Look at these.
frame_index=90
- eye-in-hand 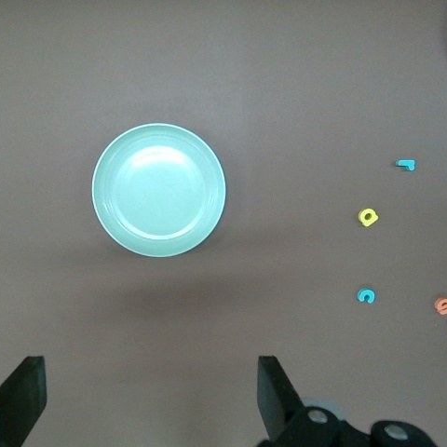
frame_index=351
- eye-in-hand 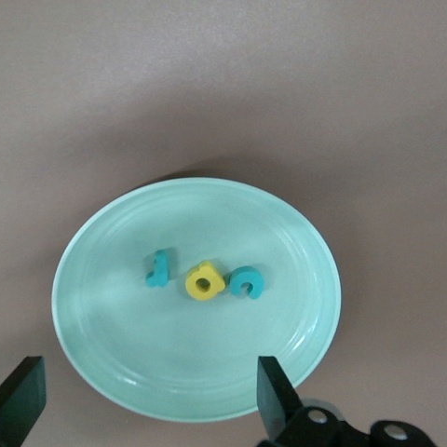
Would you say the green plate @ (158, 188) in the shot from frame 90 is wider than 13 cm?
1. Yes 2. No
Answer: 1
